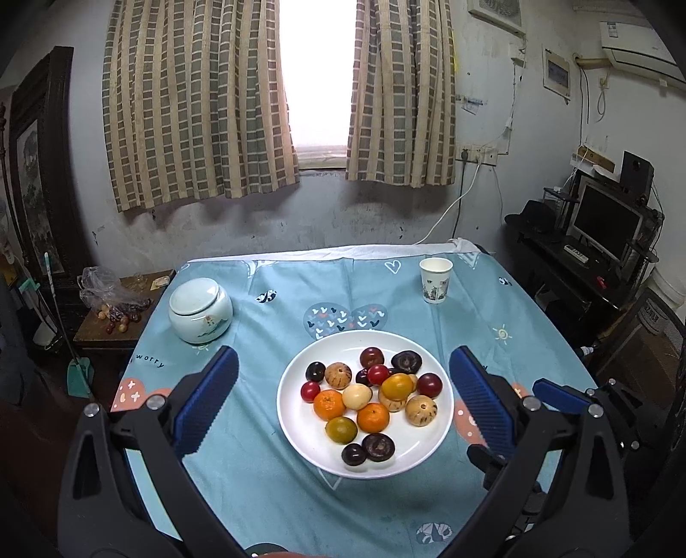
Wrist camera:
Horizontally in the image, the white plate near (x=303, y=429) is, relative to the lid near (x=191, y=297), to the right.
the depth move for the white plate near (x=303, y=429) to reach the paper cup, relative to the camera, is farther
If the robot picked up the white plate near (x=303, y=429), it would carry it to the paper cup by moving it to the right in the frame.
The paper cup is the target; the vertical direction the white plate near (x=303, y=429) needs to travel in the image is up.
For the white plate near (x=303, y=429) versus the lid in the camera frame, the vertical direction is down.
